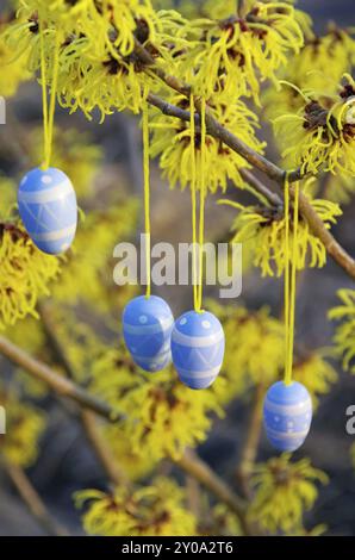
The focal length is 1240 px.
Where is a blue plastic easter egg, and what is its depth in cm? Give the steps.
Location: (48, 209)
Opposite edges: (41, 169), (56, 254)
Span in the image = sqrt((56 - 41)^2 + (254 - 169)^2) = 86 px
Physical span ≈ 3.5 cm
Distance from the camera = focal length * physical span / span in the image = 1240 * 3.5 / 86 = 50.5 cm
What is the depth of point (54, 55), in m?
0.51
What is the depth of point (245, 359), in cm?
75.2
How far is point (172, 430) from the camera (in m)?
0.68
